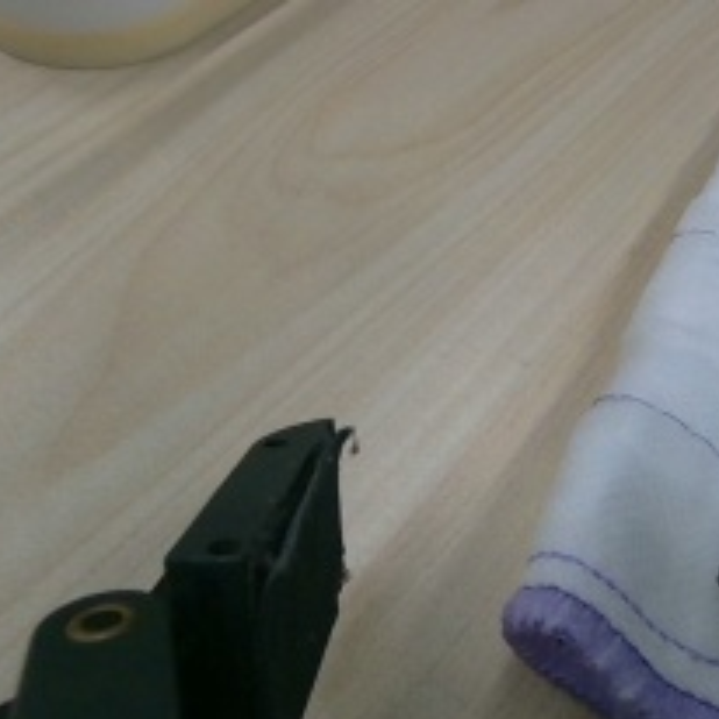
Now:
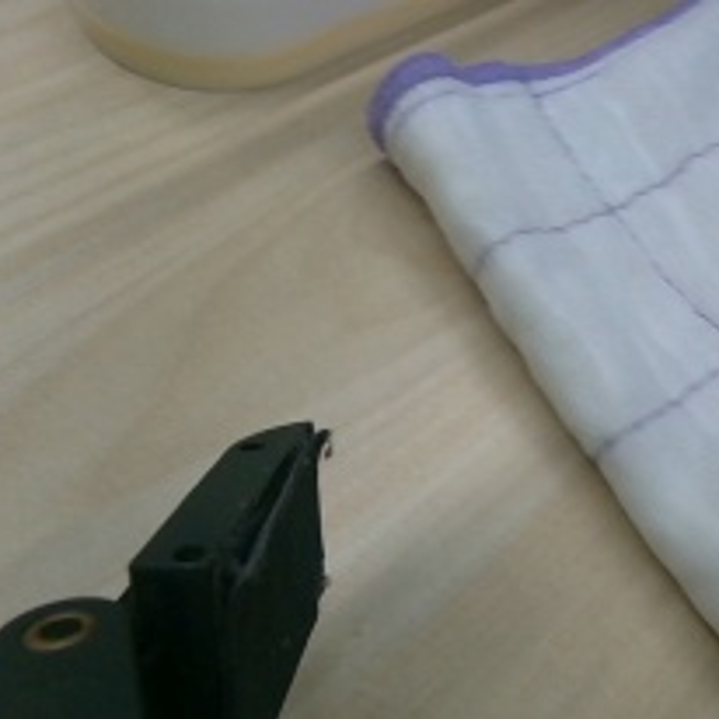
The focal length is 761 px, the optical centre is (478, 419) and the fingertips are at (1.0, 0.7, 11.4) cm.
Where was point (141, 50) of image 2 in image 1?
[35, 38]
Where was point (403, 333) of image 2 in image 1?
[333, 267]
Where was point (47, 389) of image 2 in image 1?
out of view
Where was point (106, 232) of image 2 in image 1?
[27, 220]
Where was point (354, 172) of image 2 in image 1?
[266, 120]
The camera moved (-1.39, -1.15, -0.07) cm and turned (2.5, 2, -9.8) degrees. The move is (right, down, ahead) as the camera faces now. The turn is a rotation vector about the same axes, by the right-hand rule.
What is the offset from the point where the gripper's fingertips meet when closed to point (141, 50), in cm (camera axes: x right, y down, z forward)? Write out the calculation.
Match in image 1: (35, 38)
Lens distortion: small
Without the rotation = (35, 38) rotated by (-2.5, -2, 9.8) degrees = (78, 0)
Disparity in x = 78 − 141 = -63 px
Pixels from centre = 78 − 478 = -400 px
Depth = (focal length × move right − pixels from centre × move ahead) ÷ disparity = (761 × (-1.39) − (-400) × (-0.07)) ÷ (-63) = (-1057.79 − 28) ÷ (-63) = -1085.79 ÷ (-63) = 17.2 cm
Right of the camera ≈ -7.8 cm
Down from the camera ≈ -8.5 cm
Offset = (right, down, depth) − fingertips = (-7.8, -8.5, 17.2) − (1.0, 0.7, 11.4) = (-8.8, -9.2, 5.8) cm
Is that point where the fingertips would close? no
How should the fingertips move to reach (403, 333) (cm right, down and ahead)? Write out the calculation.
Match in image 1: (333, 267)
Lens distortion: small
Without the rotation = (333, 267) rotated by (-2.5, -2, 9.8) degrees = (332, 276)
Disparity in x = 332 − 403 = -71 px
Pixels from centre = 332 − 478 = -146 px
Depth = (focal length × move right − pixels from centre × move ahead) ÷ disparity = (761 × (-1.39) − (-146) × (-0.07)) ÷ (-71) = (-1057.79 − 10.22) ÷ (-71) = -1068.01 ÷ (-71) = 15.0 cm
Right of the camera = (x − centre x) × depth ÷ focal length = (403 − 478) × 15.0 ÷ 761 = -1.5 cm
Down from the camera = (y − centre y) × depth ÷ focal length = (333 − 419) × 15.0 ÷ 761 = -1.7 cm
Offset = (right, down, depth) − fingertips = (-1.5, -1.7, 15.0) − (1.0, 0.7, 11.4) = (-2.5, -2.4, 3.6) cm
Is that point where the fingertips would close? no
